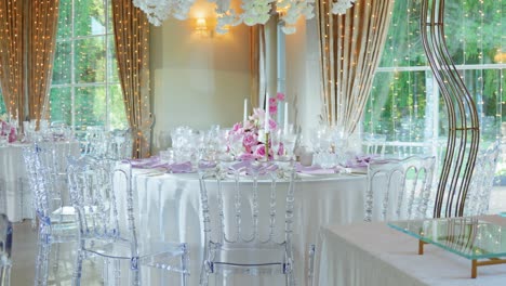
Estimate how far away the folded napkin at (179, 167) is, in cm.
393.7
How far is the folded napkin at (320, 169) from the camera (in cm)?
399.8
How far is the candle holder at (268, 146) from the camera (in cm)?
406.2
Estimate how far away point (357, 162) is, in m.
4.242
